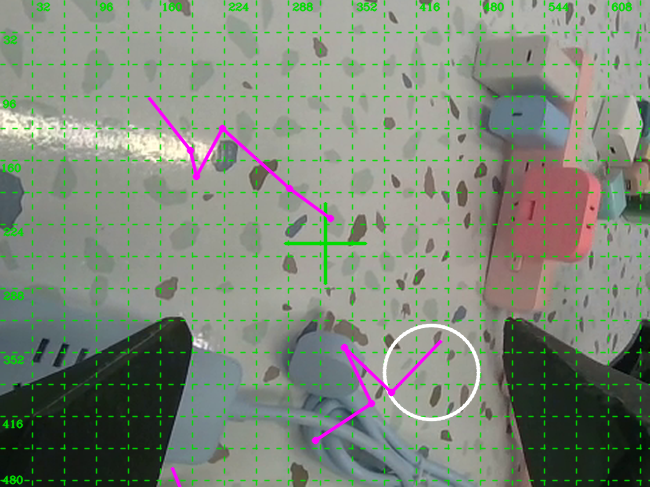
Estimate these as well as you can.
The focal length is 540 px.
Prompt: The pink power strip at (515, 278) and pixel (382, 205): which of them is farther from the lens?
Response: the pink power strip at (515, 278)

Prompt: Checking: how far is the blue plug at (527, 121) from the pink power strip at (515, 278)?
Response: roughly 0.116 m

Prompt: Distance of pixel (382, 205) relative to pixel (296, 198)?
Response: roughly 0.067 m

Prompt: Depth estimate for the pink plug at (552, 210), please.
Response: roughly 0.371 m

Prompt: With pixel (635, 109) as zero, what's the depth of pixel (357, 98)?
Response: roughly -0.252 m

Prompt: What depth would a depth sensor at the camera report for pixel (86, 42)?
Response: roughly 0.204 m

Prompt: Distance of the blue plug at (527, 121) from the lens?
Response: roughly 0.364 m

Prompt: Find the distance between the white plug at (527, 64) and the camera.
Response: roughly 0.346 m

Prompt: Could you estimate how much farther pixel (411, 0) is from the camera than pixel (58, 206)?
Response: roughly 0.126 m

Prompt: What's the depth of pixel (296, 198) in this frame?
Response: roughly 0.278 m

